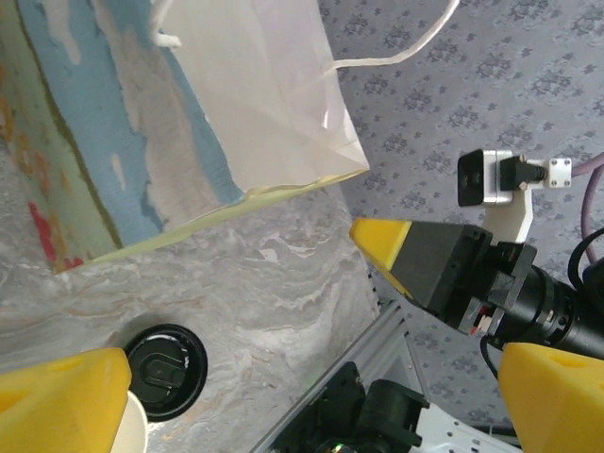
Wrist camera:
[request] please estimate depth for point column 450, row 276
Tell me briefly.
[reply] Somewhere near 242 mm.
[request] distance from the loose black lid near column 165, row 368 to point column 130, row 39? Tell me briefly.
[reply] I get 312 mm.
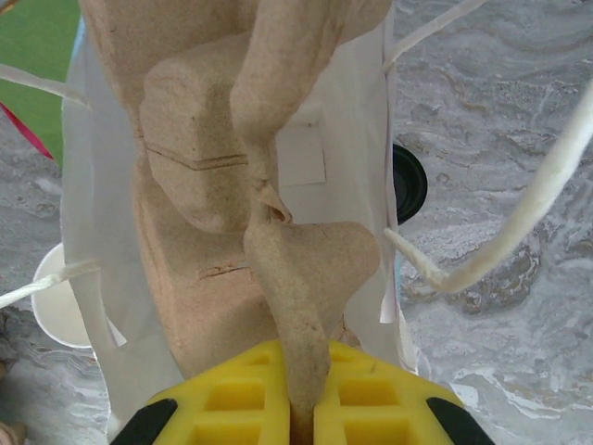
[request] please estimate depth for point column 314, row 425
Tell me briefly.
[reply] Somewhere near 60 mm.
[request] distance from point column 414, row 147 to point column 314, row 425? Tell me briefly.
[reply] I get 389 mm.
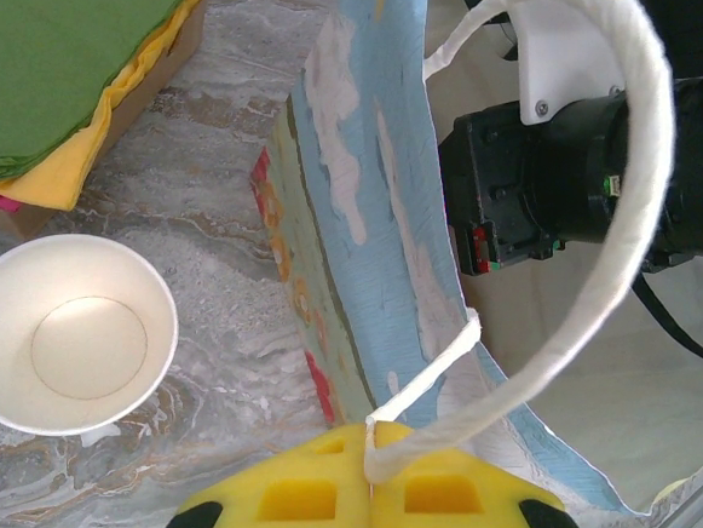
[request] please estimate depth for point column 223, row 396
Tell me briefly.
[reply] Somewhere near 328 mm.
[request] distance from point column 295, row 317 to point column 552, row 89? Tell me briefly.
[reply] I get 236 mm.
